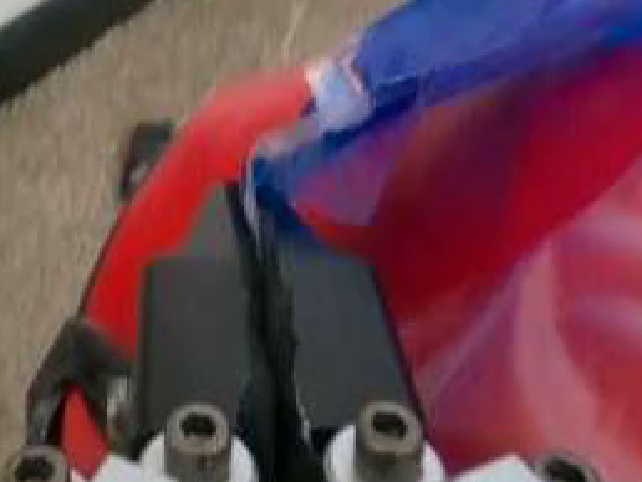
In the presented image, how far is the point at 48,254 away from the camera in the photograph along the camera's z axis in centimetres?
44.7

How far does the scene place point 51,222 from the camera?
1.491ft

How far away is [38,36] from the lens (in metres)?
0.458

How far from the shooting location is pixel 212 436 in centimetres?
9.2

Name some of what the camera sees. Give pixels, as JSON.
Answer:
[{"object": "trash bin", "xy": [177, 165]}]

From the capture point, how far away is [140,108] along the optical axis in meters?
0.511

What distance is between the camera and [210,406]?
0.095 meters

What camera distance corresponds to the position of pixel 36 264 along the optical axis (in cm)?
44.1

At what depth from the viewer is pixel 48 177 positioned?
0.464 meters
